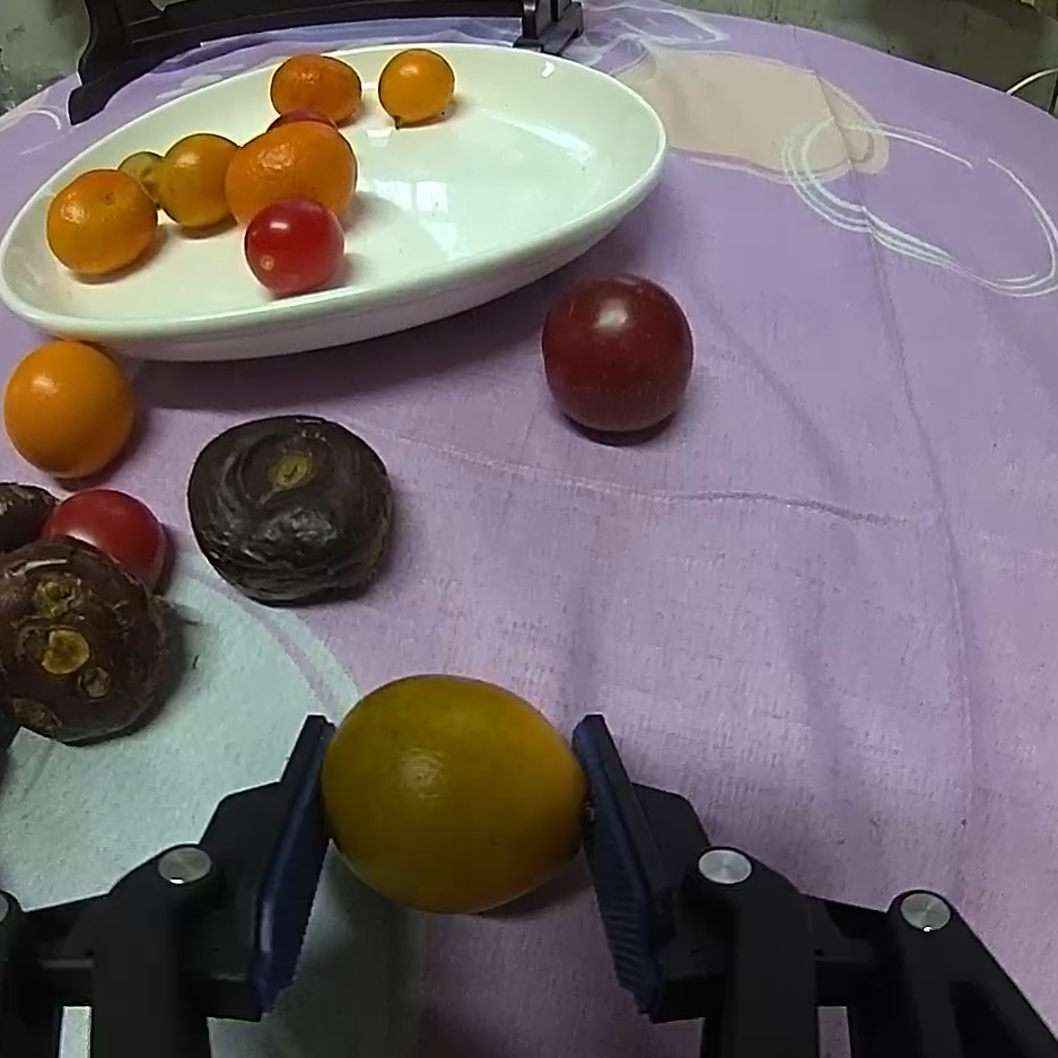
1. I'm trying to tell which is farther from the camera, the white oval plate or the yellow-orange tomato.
the white oval plate
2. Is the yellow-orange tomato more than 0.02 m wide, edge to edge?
yes
